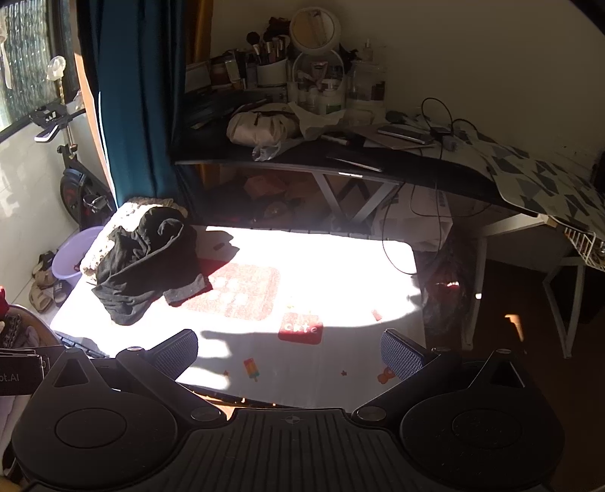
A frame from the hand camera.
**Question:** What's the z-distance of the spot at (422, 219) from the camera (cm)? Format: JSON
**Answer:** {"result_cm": 94.7}

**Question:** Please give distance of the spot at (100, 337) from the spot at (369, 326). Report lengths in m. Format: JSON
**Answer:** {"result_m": 0.647}

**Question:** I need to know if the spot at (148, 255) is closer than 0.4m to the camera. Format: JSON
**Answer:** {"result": false}

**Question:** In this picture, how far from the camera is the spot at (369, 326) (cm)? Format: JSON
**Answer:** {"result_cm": 59.9}

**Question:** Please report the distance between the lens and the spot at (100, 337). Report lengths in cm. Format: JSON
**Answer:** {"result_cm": 57.3}

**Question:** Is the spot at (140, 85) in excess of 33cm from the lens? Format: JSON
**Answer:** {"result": true}

